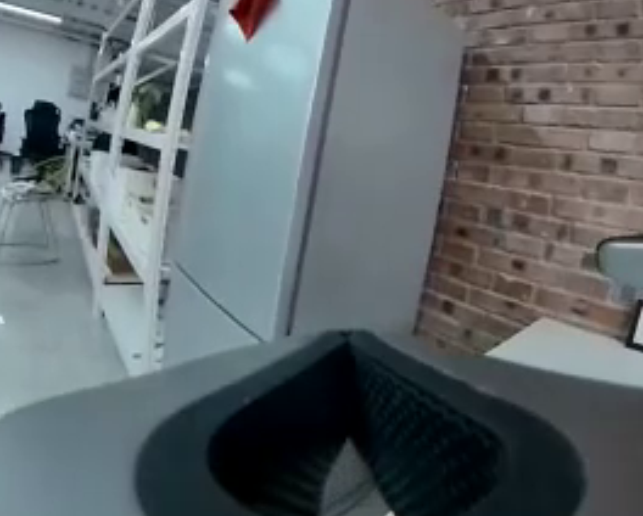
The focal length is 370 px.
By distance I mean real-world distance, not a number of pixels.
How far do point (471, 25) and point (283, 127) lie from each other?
77.5 centimetres

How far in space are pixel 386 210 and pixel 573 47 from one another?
67.4 cm

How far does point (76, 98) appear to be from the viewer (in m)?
4.403

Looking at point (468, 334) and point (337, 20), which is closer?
point (337, 20)

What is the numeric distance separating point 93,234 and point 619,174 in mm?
2916

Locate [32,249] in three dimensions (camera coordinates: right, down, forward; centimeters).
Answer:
(-217.1, 4.7, 246.7)

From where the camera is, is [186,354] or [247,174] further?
[186,354]

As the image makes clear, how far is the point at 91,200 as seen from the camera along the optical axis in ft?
8.424

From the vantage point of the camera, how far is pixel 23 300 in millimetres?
1817

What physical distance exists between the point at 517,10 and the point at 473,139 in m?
0.419

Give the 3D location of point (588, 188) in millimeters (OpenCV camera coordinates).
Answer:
(656, -140, 764)

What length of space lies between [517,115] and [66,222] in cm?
384.0

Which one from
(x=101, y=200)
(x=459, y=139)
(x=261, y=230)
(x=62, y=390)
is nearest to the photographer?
(x=261, y=230)

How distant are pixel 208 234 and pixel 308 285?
0.300 meters

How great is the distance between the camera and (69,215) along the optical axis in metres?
3.504

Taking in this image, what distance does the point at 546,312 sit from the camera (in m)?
0.878

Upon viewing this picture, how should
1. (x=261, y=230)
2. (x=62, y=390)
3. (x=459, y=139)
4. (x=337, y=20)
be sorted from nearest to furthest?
(x=337, y=20) → (x=261, y=230) → (x=459, y=139) → (x=62, y=390)

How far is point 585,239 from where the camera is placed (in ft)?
2.574

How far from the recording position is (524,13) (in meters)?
0.797

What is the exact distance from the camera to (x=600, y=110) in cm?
70.8

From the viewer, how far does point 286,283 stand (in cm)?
69.3

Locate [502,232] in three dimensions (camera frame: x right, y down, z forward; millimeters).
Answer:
(498, -54, 949)

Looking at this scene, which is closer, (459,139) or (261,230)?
(261,230)
